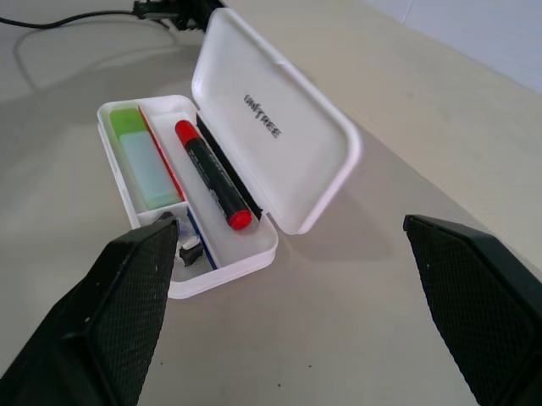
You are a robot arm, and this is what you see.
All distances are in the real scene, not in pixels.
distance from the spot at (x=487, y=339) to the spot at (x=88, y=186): 267 millimetres
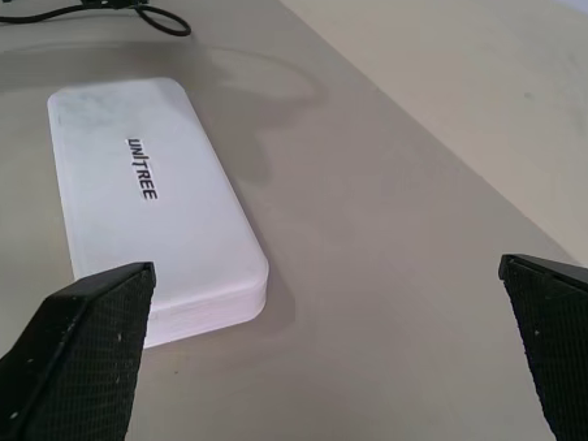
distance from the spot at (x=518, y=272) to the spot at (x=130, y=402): 75 millimetres
